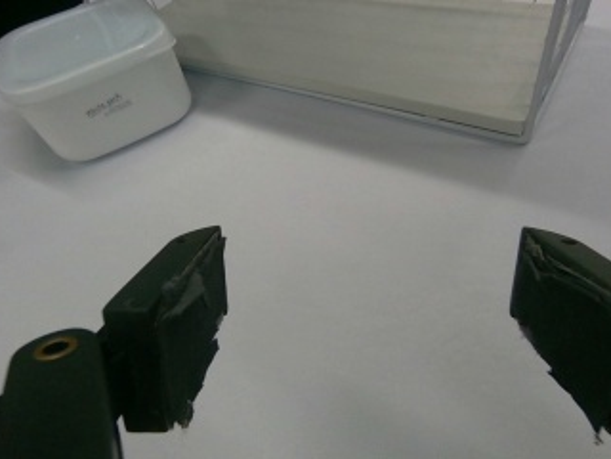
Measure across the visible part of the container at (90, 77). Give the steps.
Physical size ~ 10.1 cm
Edges: (18, 109), (172, 47)
Apparent size = sqrt((172 - 18)**2 + (109 - 47)**2) = 166 px
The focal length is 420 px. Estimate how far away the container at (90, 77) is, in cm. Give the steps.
Depth = focal length * physical size / apparent size = 420 * 10.1 / 166 = 25.6 cm
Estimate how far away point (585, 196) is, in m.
0.215
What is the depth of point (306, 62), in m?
0.315
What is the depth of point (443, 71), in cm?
28.0
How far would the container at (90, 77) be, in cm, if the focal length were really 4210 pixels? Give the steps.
Depth = focal length * physical size / apparent size = 4210 * 10.1 / 166 = 256.2 cm
